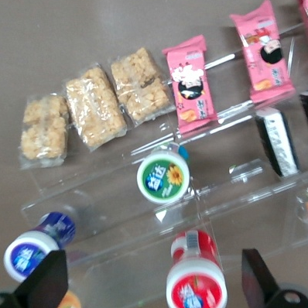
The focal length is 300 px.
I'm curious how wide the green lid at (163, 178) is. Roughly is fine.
Maybe 6 cm.
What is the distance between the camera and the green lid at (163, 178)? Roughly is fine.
31 cm or so.
